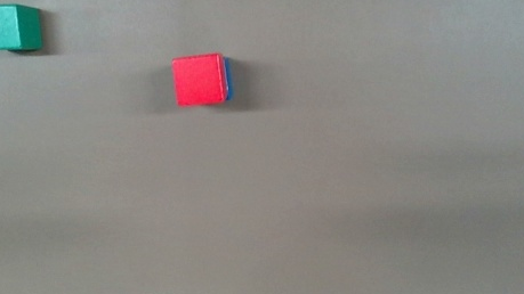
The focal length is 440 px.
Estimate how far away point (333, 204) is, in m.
0.57
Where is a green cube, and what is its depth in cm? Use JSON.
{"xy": [8, 26], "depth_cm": 50.2}
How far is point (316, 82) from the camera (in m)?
0.54
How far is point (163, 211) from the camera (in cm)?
58.8
